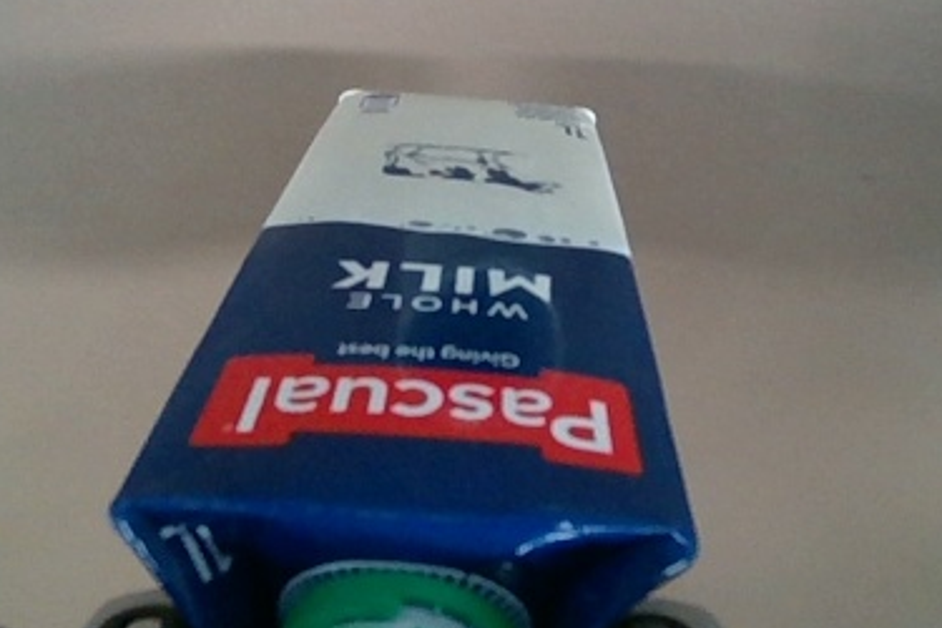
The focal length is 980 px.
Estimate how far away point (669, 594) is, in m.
0.521
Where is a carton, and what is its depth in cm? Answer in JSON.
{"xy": [420, 380], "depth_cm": 12.9}
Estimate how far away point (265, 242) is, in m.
0.162
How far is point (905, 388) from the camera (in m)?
0.467
